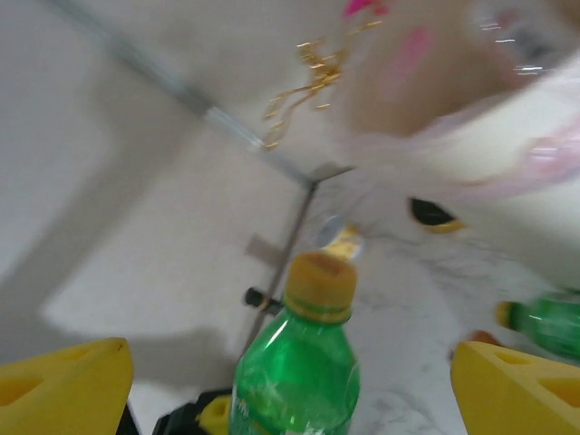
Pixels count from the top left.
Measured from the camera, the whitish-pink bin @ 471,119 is 18.0 cm away.
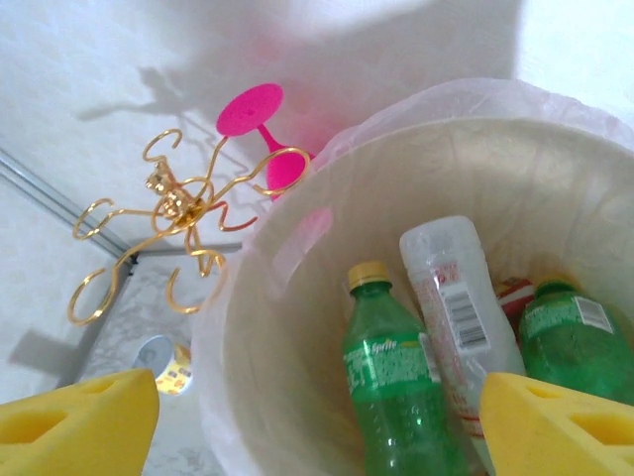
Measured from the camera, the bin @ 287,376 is 29.1 cm away.
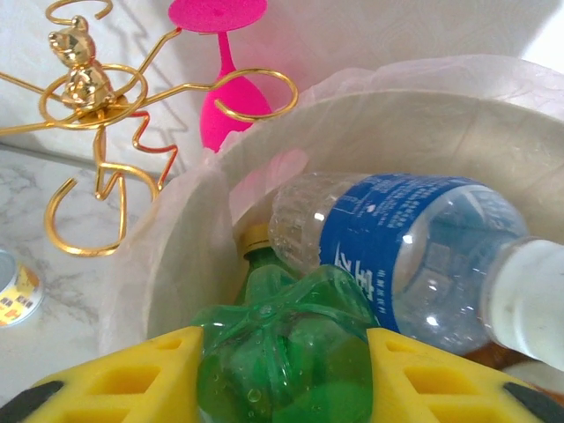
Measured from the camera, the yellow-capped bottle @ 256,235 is 20.7 cm away.
